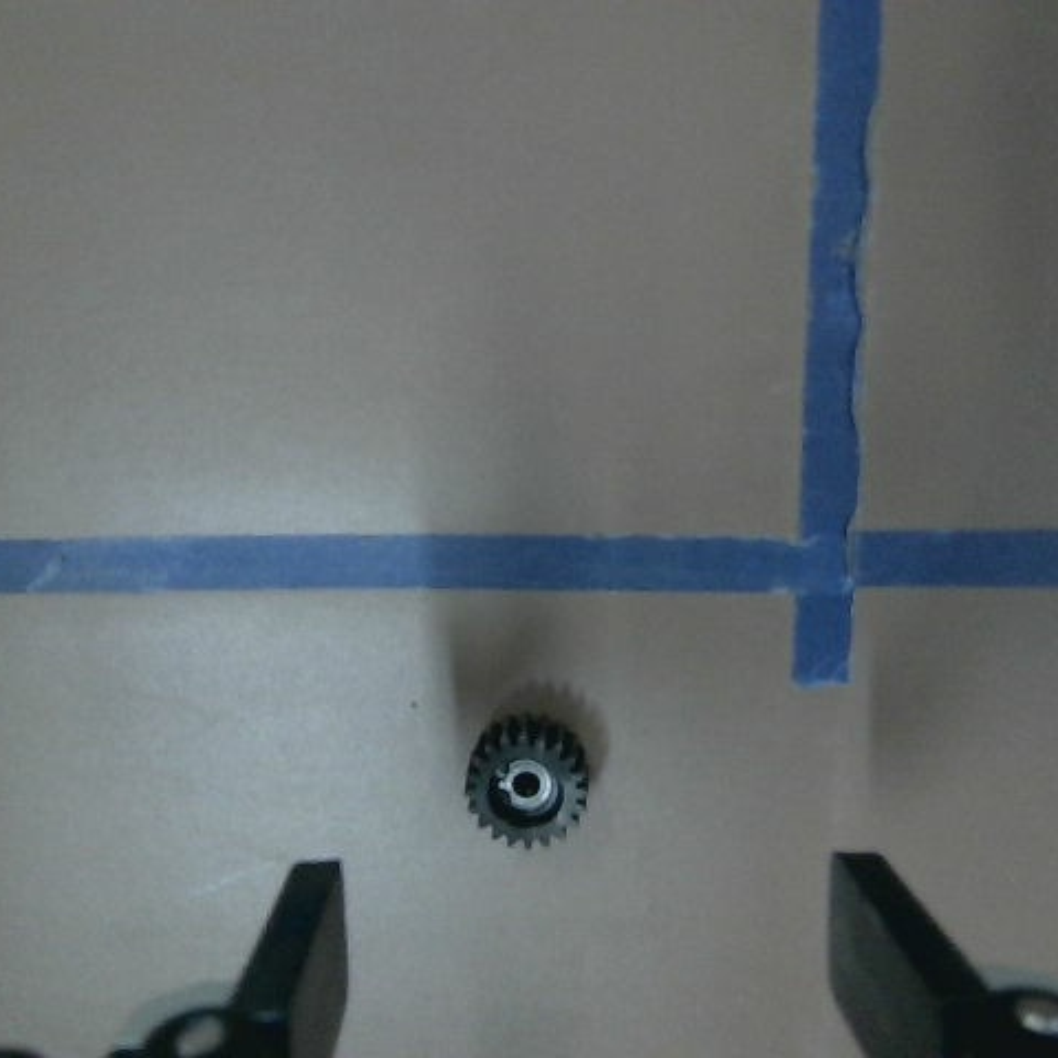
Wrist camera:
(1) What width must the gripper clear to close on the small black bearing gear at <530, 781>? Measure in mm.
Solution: 21 mm.
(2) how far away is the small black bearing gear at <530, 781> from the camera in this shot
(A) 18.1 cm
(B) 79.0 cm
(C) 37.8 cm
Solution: (A) 18.1 cm
